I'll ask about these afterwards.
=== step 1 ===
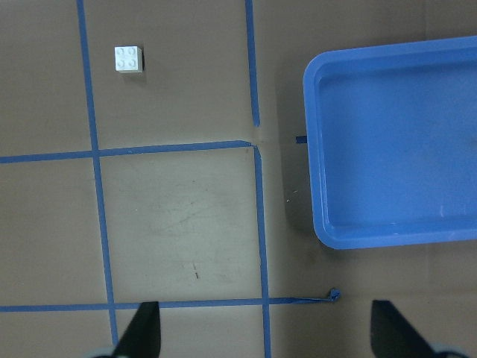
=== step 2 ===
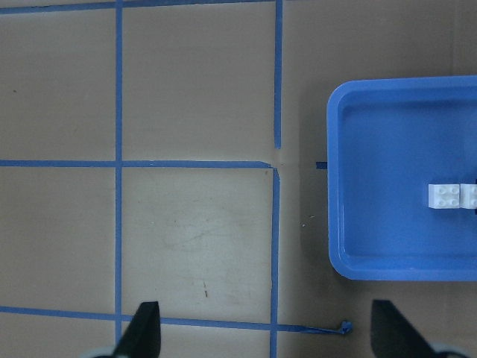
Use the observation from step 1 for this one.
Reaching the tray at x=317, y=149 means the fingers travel 3.5 in to the right, 2.5 in up and 12.3 in forward.
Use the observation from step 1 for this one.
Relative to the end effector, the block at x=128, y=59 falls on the left.
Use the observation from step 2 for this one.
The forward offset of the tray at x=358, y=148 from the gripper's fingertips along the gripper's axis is 13.3 in.
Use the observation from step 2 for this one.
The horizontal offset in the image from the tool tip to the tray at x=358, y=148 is 6.0 in to the right.
